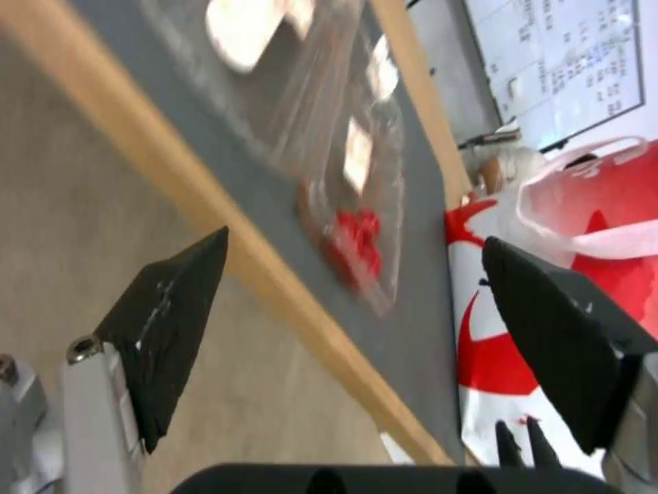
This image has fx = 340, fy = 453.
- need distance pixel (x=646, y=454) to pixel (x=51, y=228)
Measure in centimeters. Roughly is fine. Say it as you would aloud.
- Ninety-six centimetres
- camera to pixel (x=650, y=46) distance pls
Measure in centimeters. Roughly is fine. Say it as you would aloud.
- Two hundred forty-five centimetres
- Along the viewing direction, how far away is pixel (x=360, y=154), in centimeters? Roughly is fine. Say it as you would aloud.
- Thirty centimetres
